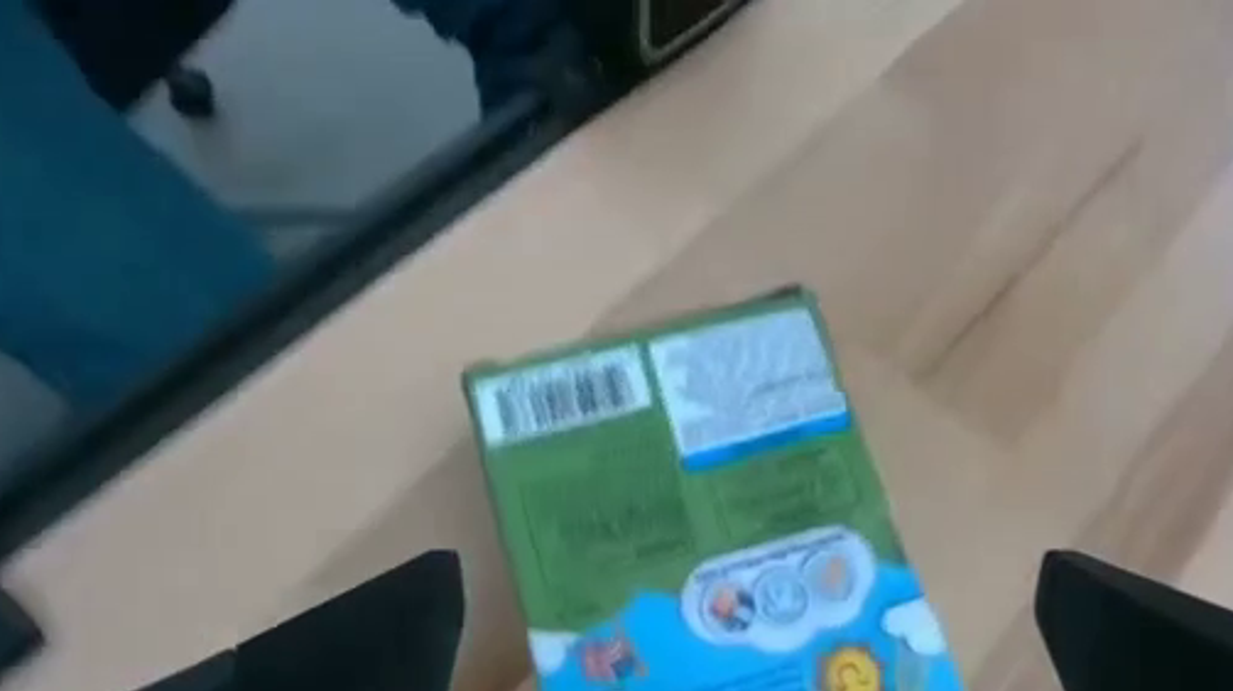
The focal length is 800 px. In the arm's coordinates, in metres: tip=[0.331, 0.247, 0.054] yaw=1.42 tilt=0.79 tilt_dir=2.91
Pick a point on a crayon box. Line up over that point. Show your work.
Crayon box: pixel (707, 577)
Going straight down, the gripper lands at: (719, 627)
Gap right in the image: about -0.002 m
Gap up in the image: about 0.010 m
Image right, in the arm's axes = (cos(yaw), sin(yaw)) = (cos(1.42), sin(1.42)) = (0.150, 0.989)
Image up, in the arm's axes = (-sin(yaw), cos(yaw)) = (-0.989, 0.150)
Move = gap right * image right + gap up * image up = -0.002 * (0.150, 0.989) + 0.010 * (-0.989, 0.150) = (-0.010, 0.000) m
New position = tip + move = (0.331, 0.247) + (-0.010, 0.000) = (0.321, 0.247) m
Distance to move = sqrt((-0.010)^2 + 0.000^2) = 0.010 m
Lined up already (within 0.02 m)? 0.010 < 0.02, so yes
